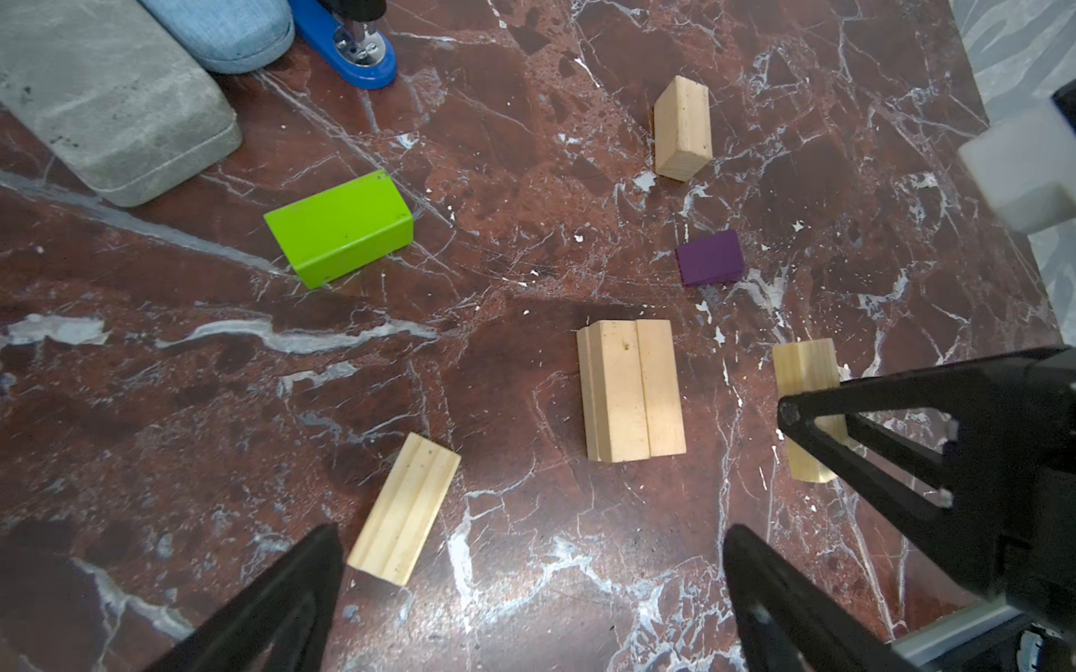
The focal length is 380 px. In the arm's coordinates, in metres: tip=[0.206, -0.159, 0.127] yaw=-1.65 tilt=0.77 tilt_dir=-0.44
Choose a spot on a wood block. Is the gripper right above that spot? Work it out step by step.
Wood block: at (386, 549)
Where the gripper would land: (458, 490)
Gap right in the picture ≈ -0.035 m
Gap up in the picture ≈ -0.022 m
Picture right, in the arm's axes = (cos(yaw), sin(yaw)) = (cos(-1.65), sin(-1.65)) = (-0.079, -0.997)
Picture up, in the arm's axes = (-sin(yaw), cos(yaw)) = (0.997, -0.079)
Move = gap right × picture right + gap up × picture up = -0.035 × (-0.079, -0.997) + (-0.022) × (0.997, -0.079) = (-0.019, 0.037) m
Goal = tip + move = (0.206, -0.159) + (-0.019, 0.037) = (0.187, -0.122) m
Length of the move = √((-0.019)² + 0.037²) = 0.042 m
Lined up (within 0.02 m)? 0.042 ≥ 0.02, so no
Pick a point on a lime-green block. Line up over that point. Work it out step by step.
Lime-green block: at (338, 229)
Where the gripper would land: (458, 490)
Gap right in the picture ≈ -0.069 m
Gap up in the picture ≈ 0.118 m
Picture right, in the arm's axes = (cos(yaw), sin(yaw)) = (cos(-1.65), sin(-1.65)) = (-0.079, -0.997)
Picture up, in the arm's axes = (-sin(yaw), cos(yaw)) = (0.997, -0.079)
Move = gap right × picture right + gap up × picture up = -0.069 × (-0.079, -0.997) + 0.118 × (0.997, -0.079) = (0.123, 0.059) m
Goal = tip + move = (0.206, -0.159) + (0.123, 0.059) = (0.329, -0.100) m
Length of the move = √(0.123² + 0.059²) = 0.136 m
Lined up before the move (within 0.02 m)? 0.136 ≥ 0.02, so no
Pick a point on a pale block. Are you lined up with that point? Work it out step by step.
Pale block: at (655, 330)
Where the gripper would land: (458, 490)
Gap right in the picture ≈ 0.111 m
Gap up in the picture ≈ 0.085 m
Picture right, in the arm's axes = (cos(yaw), sin(yaw)) = (cos(-1.65), sin(-1.65)) = (-0.079, -0.997)
Picture up, in the arm's axes = (-sin(yaw), cos(yaw)) = (0.997, -0.079)
Move = gap right × picture right + gap up × picture up = 0.111 × (-0.079, -0.997) + 0.085 × (0.997, -0.079) = (0.076, -0.117) m
Goal = tip + move = (0.206, -0.159) + (0.076, -0.117) = (0.282, -0.276) m
Length of the move = √(0.076² + (-0.117)²) = 0.140 m
Lined up (within 0.02 m)? 0.140 ≥ 0.02, so no
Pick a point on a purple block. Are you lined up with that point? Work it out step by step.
Purple block: at (712, 257)
Where the gripper would land: (458, 490)
Gap right in the picture ≈ 0.172 m
Gap up in the picture ≈ 0.143 m
Picture right, in the arm's axes = (cos(yaw), sin(yaw)) = (cos(-1.65), sin(-1.65)) = (-0.079, -0.997)
Picture up, in the arm's axes = (-sin(yaw), cos(yaw)) = (0.997, -0.079)
Move = gap right × picture right + gap up × picture up = 0.172 × (-0.079, -0.997) + 0.143 × (0.997, -0.079) = (0.129, -0.183) m
Goal = tip + move = (0.206, -0.159) + (0.129, -0.183) = (0.335, -0.342) m
Length of the move = √(0.129² + (-0.183)²) = 0.224 m
Lined up (within 0.02 m)? 0.224 ≥ 0.02, so no
